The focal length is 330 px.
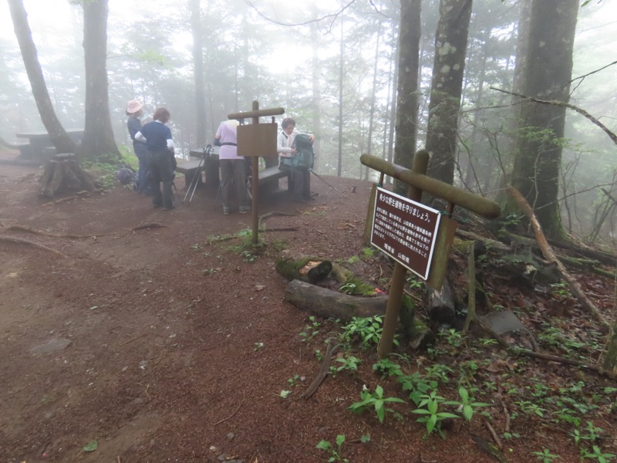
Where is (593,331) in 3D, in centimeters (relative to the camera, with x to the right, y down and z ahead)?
(333, 117, 383)

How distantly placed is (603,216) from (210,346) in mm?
7529

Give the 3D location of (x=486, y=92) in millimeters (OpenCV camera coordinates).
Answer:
(8171, -6363, 15070)

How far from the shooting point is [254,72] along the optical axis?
22.5 meters

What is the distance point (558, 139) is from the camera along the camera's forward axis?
5.04 meters

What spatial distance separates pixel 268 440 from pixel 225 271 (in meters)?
3.13

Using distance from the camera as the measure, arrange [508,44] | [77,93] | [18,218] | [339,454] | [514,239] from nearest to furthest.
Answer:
[339,454]
[514,239]
[18,218]
[508,44]
[77,93]

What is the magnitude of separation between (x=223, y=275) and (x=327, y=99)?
22623 mm

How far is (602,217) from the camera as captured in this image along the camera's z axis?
6312 mm

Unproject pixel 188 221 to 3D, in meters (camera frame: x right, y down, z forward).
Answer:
(-2.88, -0.25, 7.88)

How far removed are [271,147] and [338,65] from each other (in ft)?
65.5

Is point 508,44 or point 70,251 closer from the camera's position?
point 70,251

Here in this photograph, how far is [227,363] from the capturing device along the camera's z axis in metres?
3.31

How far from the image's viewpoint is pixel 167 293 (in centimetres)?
474

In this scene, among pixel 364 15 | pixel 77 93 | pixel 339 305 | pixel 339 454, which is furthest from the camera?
pixel 77 93

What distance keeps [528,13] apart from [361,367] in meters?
13.9

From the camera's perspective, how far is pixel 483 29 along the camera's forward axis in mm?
14891

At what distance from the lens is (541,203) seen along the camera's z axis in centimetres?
615

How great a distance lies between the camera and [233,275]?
5113 millimetres

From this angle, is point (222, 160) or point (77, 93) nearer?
point (222, 160)

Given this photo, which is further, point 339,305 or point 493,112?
point 493,112

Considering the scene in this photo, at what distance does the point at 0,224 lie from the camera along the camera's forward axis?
23.0 ft

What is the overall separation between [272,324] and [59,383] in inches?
83.1
